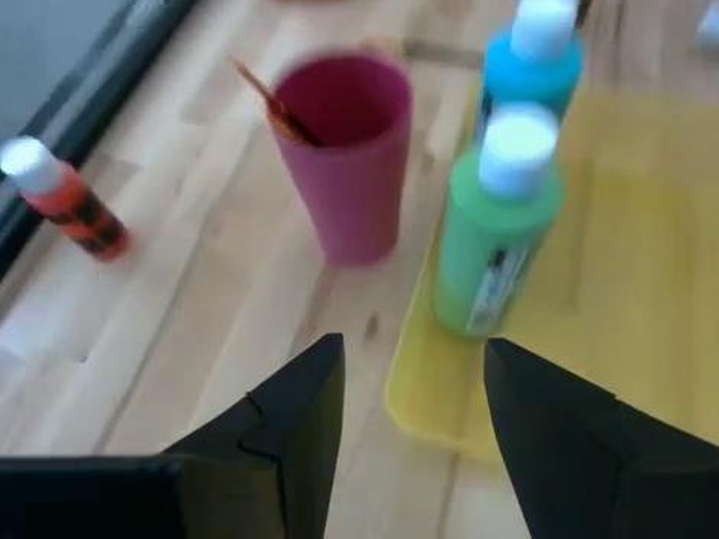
Q: Going by the picture from the wrist, should the gripper shift up or shift down to point at the orange-tipped brush?
A: up
Q: how do i move the hand so it points straight at the light blue bottle at (531,69), left/right and up/down
A: 0.067 m right / 0.066 m up
Q: How far off are the gripper fingertips from the yellow tray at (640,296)?
A: around 0.278 m
Q: How far do the arm's fingertips sit from the red bottle at (61,198)?
A: around 0.288 m
Q: Which side would I find the orange-tipped brush on relative to my fingers, left or right?
A: left
Q: Measure how far the green bottle at (497,234) is from the gripper's fingertips.
A: around 0.112 m
Q: Estimate the camera's range to the orange-tipped brush.
A: around 0.254 m
